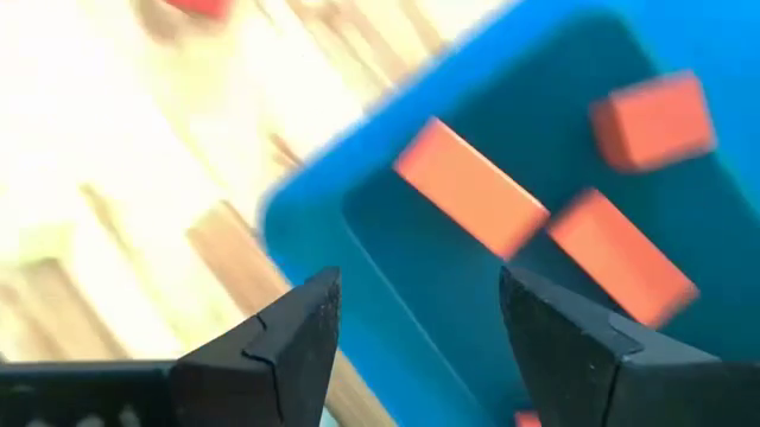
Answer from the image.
If x were measured rightward from the left edge, which of the teal bin near (561, 51) and the image centre would have the higher x, the object or the centre?
[1] the centre
[2] the object
Answer: 2
Suppose another picture is butted against this photo's left edge. Is the teal bin near (561, 51) nearer that shared border than the opposite edge?
[1] yes
[2] no
Answer: 2
If the cube near (653, 125) slid a bit rightward in the camera's view, would the room between it and the gripper become smaller or larger?
[1] smaller
[2] larger
Answer: 2
Gripper shoves the cube near (653, 125) sideways, camera view: which way does it go, right or left?
[1] left
[2] right
Answer: 2
